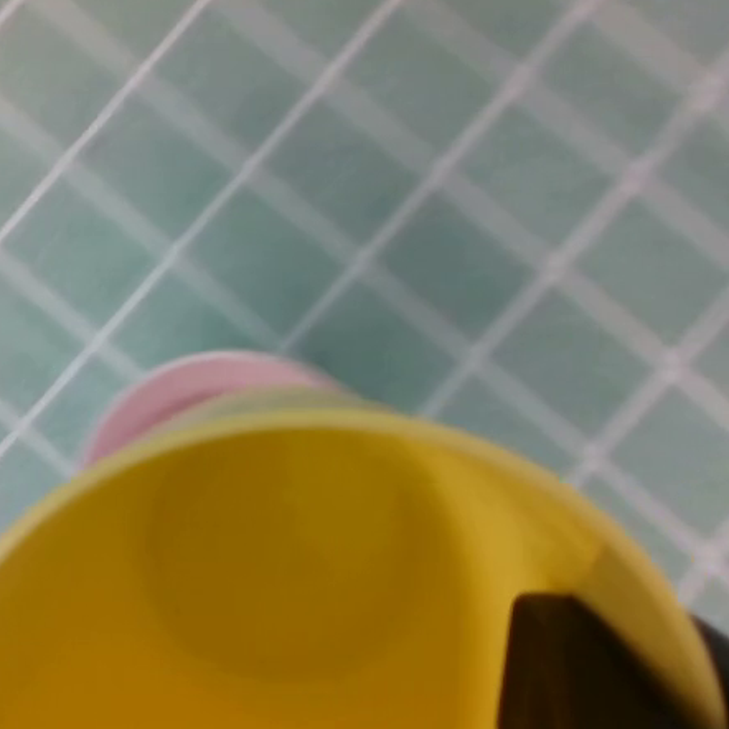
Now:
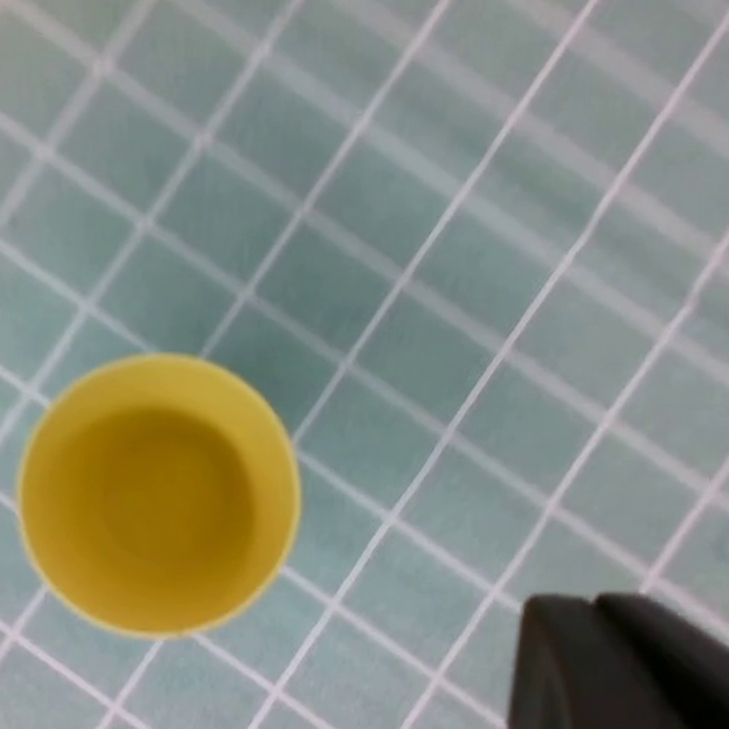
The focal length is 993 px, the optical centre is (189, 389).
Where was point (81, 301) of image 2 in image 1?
[163, 248]
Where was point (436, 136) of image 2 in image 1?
[619, 102]
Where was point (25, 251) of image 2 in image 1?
[110, 181]
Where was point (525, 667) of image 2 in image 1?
on the gripper
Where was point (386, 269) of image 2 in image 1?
[531, 256]
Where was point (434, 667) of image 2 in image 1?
hidden
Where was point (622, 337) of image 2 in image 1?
out of view
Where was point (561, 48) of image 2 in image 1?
out of view
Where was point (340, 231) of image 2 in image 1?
[483, 204]
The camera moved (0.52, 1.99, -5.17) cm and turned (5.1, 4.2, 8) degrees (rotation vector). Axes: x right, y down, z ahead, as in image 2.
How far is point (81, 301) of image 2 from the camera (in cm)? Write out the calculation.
Match in image 1: (163, 248)
Lens distortion: small
Without the rotation = (163, 248) rotated by (-5.1, -4.2, -8) degrees = (77, 347)
Shift in y = 347 - 301 = 46 px
Pixels from centre = 347 - 389 = -42 px
Depth = (focal length * move down - pixels from centre * move ahead) / shift = (993 * 1.99 - (-42) * (-5.17)) / 46 = (1976.07 - 217.14) / 46 = 1758.93 / 46 = 38.2 cm
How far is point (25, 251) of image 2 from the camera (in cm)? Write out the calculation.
Match in image 1: (110, 181)
Lens distortion: small
Without the rotation = (110, 181) rotated by (-5.1, -4.2, -8) degrees = (16, 288)
Shift in y = 288 - 251 = 37 px
Pixels from centre = 288 - 389 = -101 px
Depth = (focal length * move down - pixels from centre * move ahead) / shift = (993 * 1.99 - (-101) * (-5.17)) / 37 = (1976.07 - 522.17) / 37 = 1453.9 / 37 = 39.3 cm
